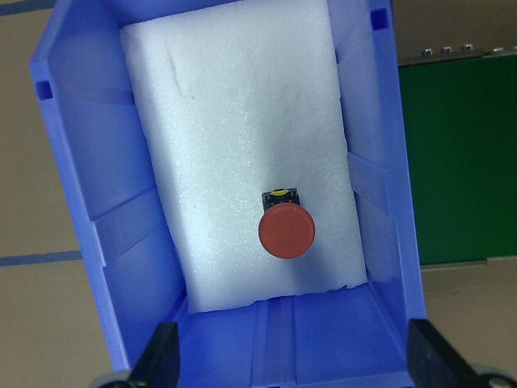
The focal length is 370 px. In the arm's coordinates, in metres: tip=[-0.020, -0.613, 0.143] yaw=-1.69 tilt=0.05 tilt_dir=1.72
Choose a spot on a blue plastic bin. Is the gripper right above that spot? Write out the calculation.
Blue plastic bin: pixel (334, 339)
Going straight down, the gripper lands at: (286, 257)
Offset right in the picture ~ 0.033 m
Offset up in the picture ~ -0.057 m
Picture right, in the arm's axes = (cos(yaw), sin(yaw)) = (cos(-1.69), sin(-1.69)) = (-0.119, -0.993)
Picture up, in the arm's axes = (-sin(yaw), cos(yaw)) = (0.993, -0.119)
Move = offset right * picture right + offset up * picture up = 0.033 * (-0.119, -0.993) + (-0.057) * (0.993, -0.119) = (-0.061, -0.026) m
Goal = tip + move = (-0.020, -0.613) + (-0.061, -0.026) = (-0.081, -0.639) m
Distance to move = sqrt((-0.061)**2 + (-0.026)**2) = 0.066 m
Lined up (within 0.02 m)? 0.066 >= 0.02, so no
